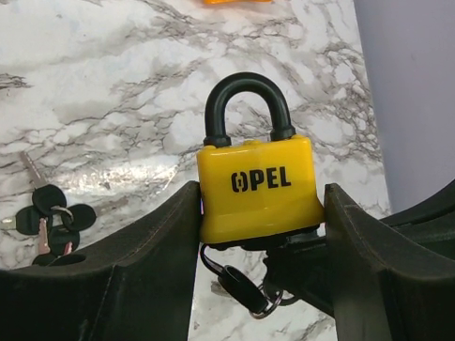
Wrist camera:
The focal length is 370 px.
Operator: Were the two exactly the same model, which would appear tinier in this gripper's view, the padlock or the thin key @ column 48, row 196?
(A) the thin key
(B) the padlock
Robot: (A) the thin key
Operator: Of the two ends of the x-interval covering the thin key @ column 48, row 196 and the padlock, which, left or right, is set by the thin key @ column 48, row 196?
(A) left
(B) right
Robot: (A) left
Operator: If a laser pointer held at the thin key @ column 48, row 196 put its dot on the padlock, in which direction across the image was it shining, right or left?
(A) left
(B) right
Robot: (B) right
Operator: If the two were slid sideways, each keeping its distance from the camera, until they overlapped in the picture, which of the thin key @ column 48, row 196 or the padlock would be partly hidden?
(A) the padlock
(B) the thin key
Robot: (B) the thin key
